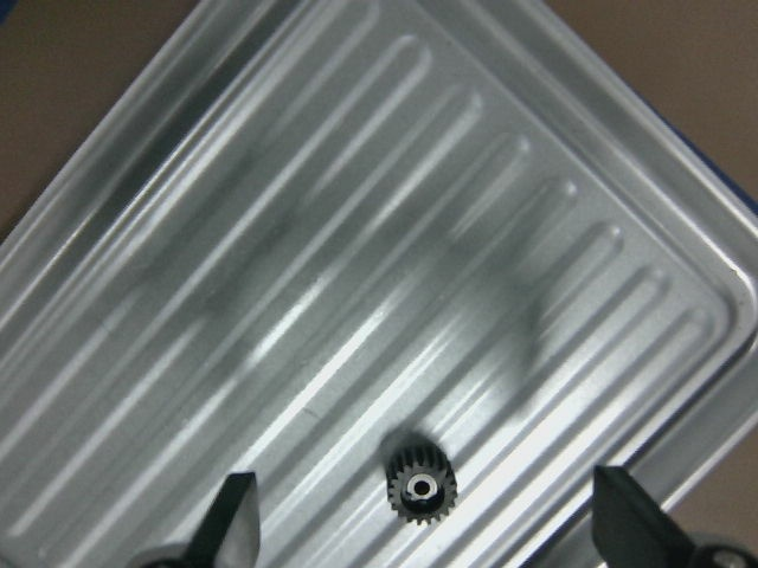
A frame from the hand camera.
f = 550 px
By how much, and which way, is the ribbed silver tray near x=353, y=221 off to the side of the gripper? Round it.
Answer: Left: 2 cm
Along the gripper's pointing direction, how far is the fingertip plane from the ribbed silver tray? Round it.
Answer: Approximately 1 cm
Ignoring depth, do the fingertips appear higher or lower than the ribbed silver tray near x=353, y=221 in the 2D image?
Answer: Lower
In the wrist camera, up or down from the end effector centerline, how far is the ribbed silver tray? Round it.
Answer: Up: 8 cm
